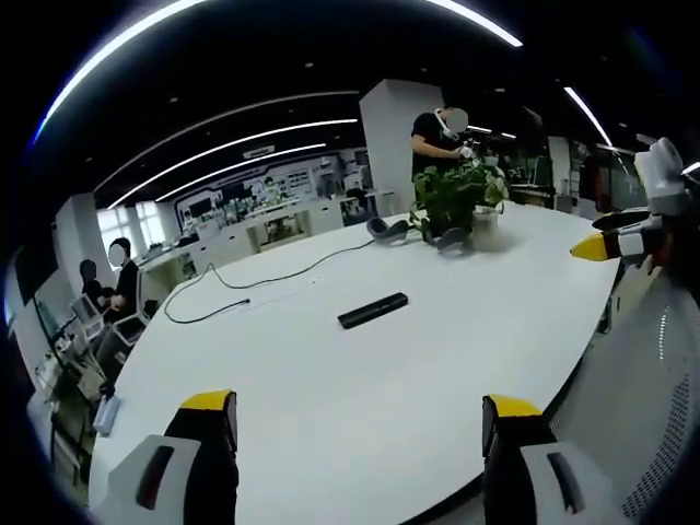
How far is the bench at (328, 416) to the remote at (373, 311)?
About 237 millimeters apart.

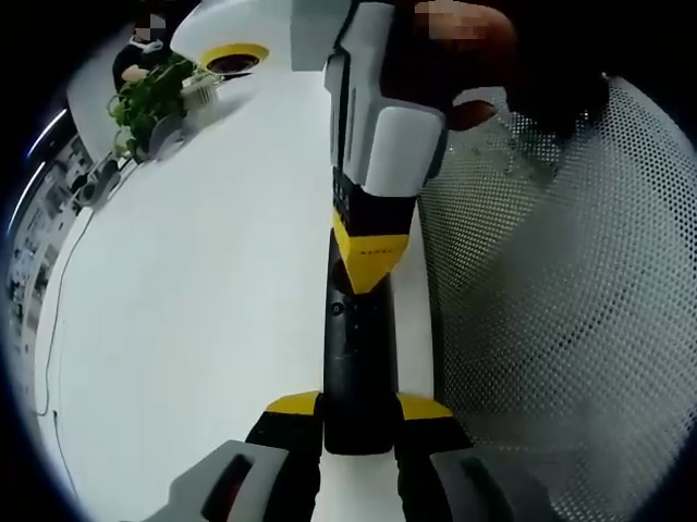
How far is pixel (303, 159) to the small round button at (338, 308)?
About 195 millimeters apart.

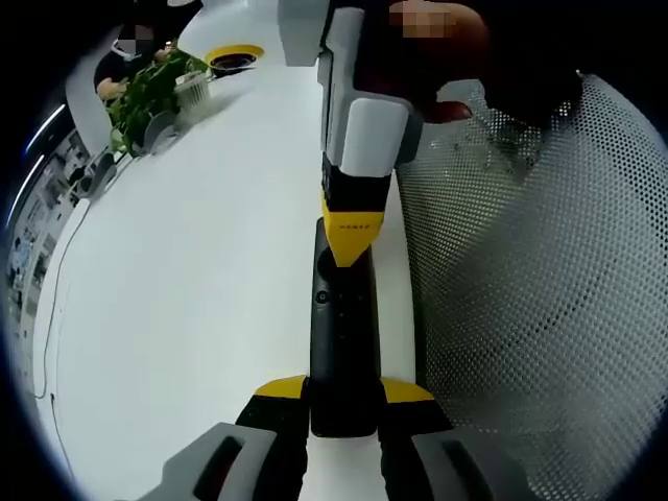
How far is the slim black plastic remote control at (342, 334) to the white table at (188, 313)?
About 128 millimeters apart.

